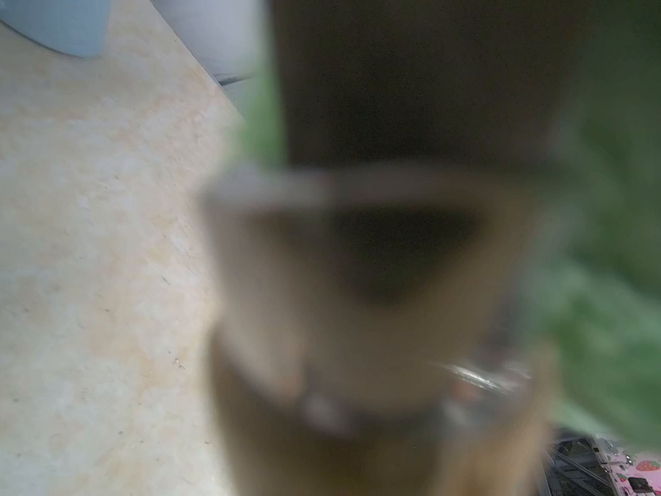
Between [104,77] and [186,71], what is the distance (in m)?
0.148

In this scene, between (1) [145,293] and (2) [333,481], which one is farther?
(1) [145,293]

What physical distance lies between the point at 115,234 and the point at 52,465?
0.172m

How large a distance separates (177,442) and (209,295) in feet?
0.429

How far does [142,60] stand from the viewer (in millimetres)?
407

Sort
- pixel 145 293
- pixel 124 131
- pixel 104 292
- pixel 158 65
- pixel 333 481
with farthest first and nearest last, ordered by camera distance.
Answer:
pixel 158 65 → pixel 124 131 → pixel 145 293 → pixel 104 292 → pixel 333 481

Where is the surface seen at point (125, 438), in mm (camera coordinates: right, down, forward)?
(-154, 134, 209)

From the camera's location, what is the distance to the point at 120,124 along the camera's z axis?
0.333 m

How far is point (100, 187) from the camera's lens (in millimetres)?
285

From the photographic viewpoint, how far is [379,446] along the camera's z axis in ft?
0.248

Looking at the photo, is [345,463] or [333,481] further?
[345,463]

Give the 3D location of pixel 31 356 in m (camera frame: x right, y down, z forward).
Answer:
(-0.204, 0.070, 0.196)

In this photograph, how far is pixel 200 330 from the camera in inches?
11.37

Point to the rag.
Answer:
(646, 301)

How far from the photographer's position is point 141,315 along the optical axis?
0.842ft

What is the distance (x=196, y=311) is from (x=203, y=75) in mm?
403

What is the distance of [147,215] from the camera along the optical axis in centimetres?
30.5

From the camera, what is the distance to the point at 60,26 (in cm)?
30.3

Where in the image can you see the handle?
[367, 343]
